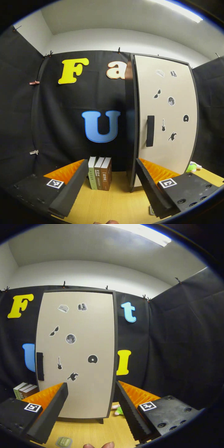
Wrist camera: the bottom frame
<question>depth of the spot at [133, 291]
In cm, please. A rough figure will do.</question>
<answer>The camera is 124 centimeters from the spot at [133, 291].</answer>
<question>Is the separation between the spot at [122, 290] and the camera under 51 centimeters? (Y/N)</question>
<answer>N</answer>
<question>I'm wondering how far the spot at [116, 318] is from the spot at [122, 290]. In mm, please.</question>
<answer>About 888 millimeters, straight-line.</answer>
